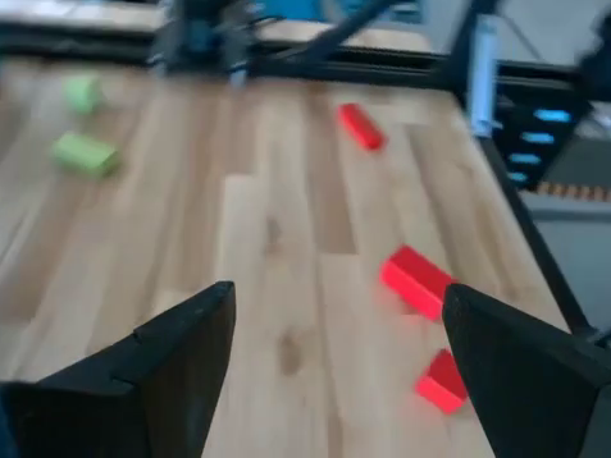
**Question:** If the items were numbered upward starting from the bottom of the picture, which of the red bar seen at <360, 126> or the red block seen at <414, 276> gets the larger number? Return JSON.
**Answer:** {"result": "the red bar"}

**Question:** Taking leftward in the camera view as positive, is the sideways position of the red bar minus that of the gripper positive or negative? Return JSON.
**Answer:** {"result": "negative"}

**Question:** Does the red bar fall short of being as close to the camera as the red block seen at <414, 276>? Return JSON.
**Answer:** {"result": "yes"}

**Question:** If the screen darkens row by row starting at the bottom, which of the red bar or the red block seen at <414, 276> goes dark first? Return JSON.
**Answer:** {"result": "the red block"}

